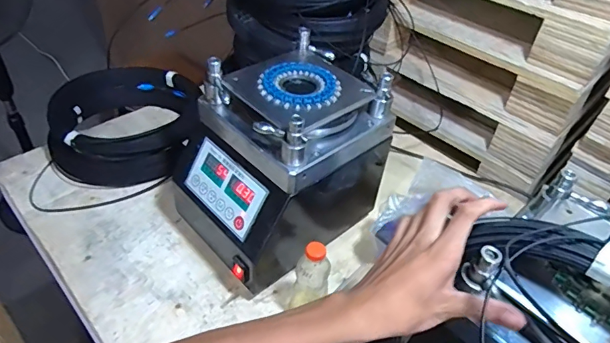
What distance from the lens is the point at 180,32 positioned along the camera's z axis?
140.9 centimetres

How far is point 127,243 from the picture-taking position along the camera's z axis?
0.752 m

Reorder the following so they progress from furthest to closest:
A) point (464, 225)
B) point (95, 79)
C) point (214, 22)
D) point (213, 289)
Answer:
point (214, 22)
point (95, 79)
point (213, 289)
point (464, 225)

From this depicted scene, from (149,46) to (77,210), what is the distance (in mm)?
784

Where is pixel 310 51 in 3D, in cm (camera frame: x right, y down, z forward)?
(0.9, -19.7, 72.6)

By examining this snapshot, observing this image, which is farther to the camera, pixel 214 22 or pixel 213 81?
pixel 214 22

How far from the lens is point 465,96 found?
1.038 meters

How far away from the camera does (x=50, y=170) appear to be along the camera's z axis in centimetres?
85.1

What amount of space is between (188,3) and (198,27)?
0.105 m

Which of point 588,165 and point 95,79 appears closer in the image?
point 588,165

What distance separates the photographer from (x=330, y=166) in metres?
0.615

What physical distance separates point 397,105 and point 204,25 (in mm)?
679

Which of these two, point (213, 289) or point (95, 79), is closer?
point (213, 289)

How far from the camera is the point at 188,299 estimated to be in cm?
68.1

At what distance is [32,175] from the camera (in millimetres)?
851

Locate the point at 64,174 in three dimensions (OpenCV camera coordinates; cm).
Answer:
(-45.6, 0.6, 83.9)

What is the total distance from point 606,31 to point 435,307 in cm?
66.5

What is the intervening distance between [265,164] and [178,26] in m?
0.969

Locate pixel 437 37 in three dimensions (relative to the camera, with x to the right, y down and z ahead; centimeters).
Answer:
(30.1, -30.2, 100.2)

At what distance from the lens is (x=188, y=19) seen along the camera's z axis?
4.506ft

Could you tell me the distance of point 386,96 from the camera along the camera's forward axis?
2.132ft

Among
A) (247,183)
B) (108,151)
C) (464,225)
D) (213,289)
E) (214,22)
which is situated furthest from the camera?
(214,22)

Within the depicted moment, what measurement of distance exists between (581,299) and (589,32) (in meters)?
0.585
